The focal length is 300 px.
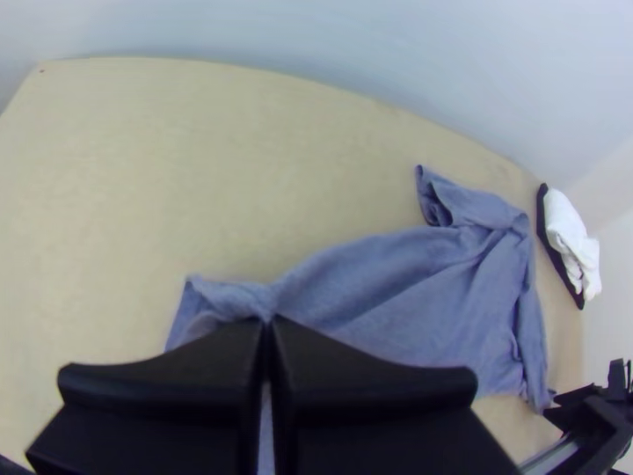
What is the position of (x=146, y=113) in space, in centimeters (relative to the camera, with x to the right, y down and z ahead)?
(-20.1, -15.5, 30.5)

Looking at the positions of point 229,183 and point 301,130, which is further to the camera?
point 301,130

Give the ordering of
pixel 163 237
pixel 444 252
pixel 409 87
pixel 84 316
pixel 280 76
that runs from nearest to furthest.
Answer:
pixel 84 316 < pixel 163 237 < pixel 444 252 < pixel 280 76 < pixel 409 87

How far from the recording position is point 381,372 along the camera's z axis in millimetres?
51

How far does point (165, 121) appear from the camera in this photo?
31.0 cm

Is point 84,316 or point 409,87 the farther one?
point 409,87

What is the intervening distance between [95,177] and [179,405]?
318 mm

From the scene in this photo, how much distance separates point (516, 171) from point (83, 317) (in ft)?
2.68

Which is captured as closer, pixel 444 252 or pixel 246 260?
pixel 246 260

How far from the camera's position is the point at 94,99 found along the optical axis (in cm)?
28.5

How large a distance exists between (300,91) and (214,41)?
0.494ft

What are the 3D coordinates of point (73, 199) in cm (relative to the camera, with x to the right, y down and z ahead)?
(-24.7, -4.2, 23.7)

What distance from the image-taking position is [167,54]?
0.36 m

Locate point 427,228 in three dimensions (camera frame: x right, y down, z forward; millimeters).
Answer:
(139, -12, 359)

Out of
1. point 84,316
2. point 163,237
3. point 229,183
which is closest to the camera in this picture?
point 84,316

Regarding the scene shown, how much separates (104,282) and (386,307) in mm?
278

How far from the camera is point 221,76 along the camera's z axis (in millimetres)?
369

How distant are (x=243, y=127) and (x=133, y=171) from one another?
0.465 feet

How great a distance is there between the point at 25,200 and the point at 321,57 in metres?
0.45

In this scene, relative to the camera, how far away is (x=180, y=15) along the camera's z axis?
30.5cm

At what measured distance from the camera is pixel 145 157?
0.28m

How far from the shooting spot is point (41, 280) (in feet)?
0.65

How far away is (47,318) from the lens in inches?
7.40
